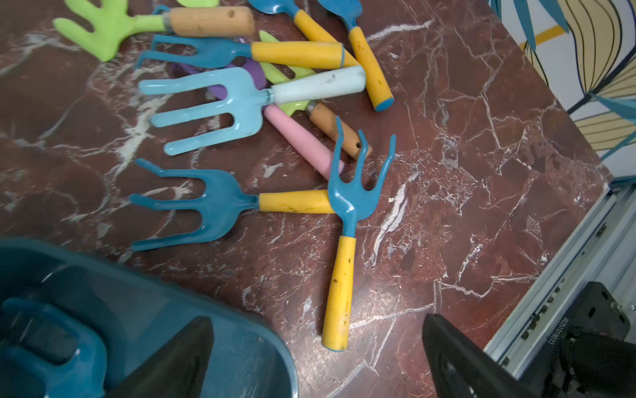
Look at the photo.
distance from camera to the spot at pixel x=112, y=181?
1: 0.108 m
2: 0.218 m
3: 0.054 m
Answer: 2
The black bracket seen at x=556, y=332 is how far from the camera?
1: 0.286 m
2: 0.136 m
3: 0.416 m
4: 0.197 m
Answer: 1
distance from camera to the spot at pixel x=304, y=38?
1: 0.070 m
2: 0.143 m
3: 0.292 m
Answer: 3
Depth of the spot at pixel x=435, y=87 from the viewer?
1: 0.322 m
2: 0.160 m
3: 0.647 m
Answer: 1
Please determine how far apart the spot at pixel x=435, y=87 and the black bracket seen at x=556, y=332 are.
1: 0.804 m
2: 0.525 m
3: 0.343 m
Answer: 3
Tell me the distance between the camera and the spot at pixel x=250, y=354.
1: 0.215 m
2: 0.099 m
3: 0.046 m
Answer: 1
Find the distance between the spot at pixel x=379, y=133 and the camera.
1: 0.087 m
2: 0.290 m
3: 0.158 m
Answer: 2
